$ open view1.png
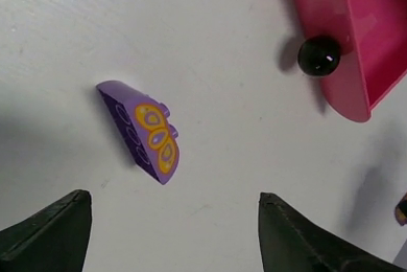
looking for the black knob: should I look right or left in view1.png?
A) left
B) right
B
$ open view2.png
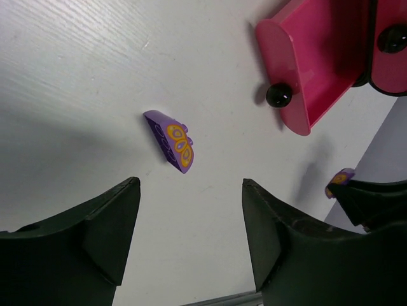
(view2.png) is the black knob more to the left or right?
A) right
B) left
A
